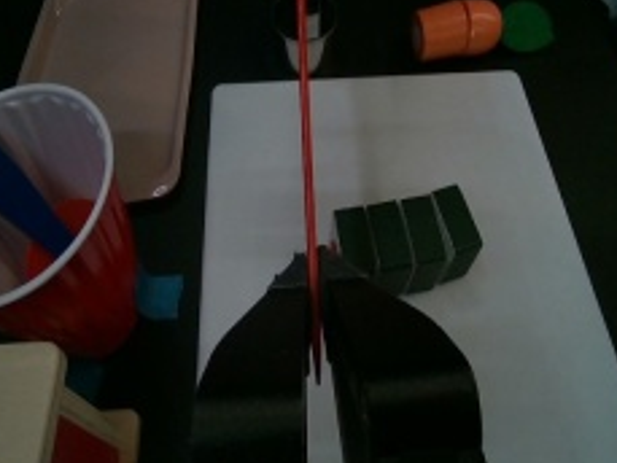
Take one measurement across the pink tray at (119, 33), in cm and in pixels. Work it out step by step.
Actual span ≈ 13.9 cm
Opposite edges: (23, 70), (189, 84)
Span in pixels = √((189 - 23)² + (84 - 70)²) = 167 px
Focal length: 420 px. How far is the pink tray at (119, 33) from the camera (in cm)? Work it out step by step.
Distance from the camera = focal length × actual span / span in pixels = 420 × 13.9 / 167 = 35.0 cm
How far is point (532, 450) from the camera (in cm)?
23.2
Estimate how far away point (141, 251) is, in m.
0.285
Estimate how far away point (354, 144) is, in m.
0.320
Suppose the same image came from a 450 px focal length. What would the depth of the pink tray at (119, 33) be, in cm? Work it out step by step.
Distance from the camera = focal length × actual span / span in pixels = 450 × 13.9 / 167 = 37.5 cm
